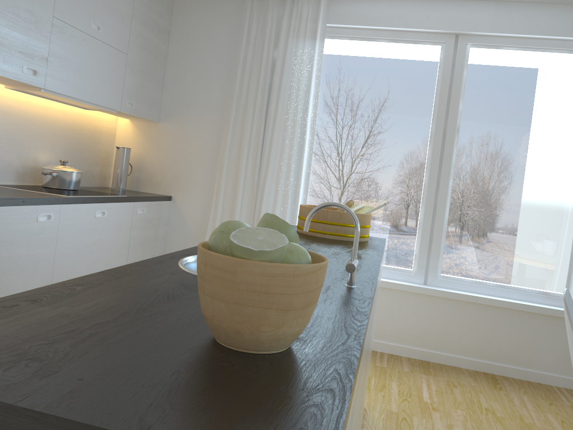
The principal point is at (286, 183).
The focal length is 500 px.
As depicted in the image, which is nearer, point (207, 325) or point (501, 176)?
point (207, 325)

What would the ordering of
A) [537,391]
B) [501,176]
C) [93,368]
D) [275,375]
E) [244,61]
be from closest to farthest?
[93,368] → [275,375] → [537,391] → [501,176] → [244,61]

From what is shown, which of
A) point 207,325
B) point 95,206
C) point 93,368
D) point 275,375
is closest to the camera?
point 93,368

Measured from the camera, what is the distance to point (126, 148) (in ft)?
13.3

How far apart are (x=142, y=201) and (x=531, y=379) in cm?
310

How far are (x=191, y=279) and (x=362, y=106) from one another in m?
3.01

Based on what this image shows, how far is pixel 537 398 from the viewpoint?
10.6 feet

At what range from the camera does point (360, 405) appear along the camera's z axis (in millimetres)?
1415

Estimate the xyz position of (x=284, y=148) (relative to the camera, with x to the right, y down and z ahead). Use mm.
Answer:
(-15, -273, 3855)

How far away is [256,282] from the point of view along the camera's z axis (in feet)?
2.23

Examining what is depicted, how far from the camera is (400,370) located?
11.2ft

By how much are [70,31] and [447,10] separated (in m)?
2.63

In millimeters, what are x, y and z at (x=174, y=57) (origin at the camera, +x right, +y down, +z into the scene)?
(-948, -1062, 4183)

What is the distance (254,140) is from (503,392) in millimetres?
2499

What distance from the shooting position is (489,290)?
3.66m

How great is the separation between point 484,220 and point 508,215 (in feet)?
0.57

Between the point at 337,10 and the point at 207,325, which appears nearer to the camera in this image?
the point at 207,325

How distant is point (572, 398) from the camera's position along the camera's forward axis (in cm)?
329

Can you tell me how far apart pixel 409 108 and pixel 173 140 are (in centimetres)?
194

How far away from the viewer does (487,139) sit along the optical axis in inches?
146

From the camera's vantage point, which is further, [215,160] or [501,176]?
[215,160]

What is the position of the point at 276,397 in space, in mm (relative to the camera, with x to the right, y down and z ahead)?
(-12, 253, 588)

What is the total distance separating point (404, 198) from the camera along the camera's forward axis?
151 inches
